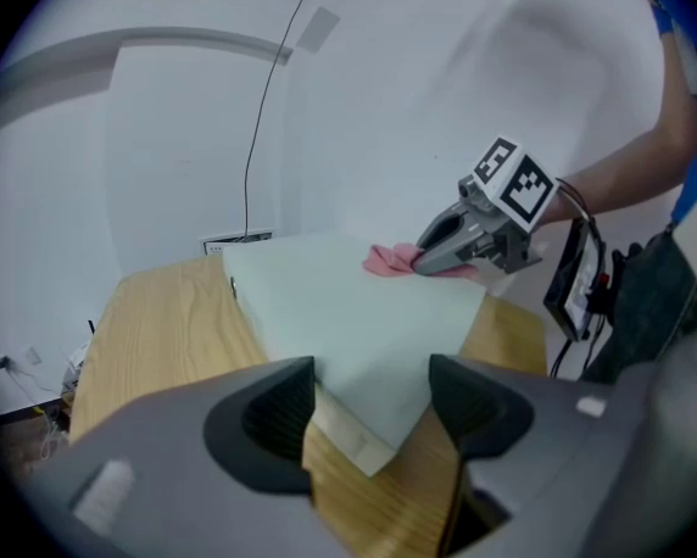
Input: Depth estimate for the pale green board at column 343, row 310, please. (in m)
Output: about 0.162 metres
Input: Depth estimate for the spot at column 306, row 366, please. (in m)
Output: about 0.085 metres
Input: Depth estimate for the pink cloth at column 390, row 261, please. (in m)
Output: about 0.239 metres
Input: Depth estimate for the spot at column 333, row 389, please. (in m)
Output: about 0.098 metres
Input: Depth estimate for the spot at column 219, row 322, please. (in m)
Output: about 0.214 metres
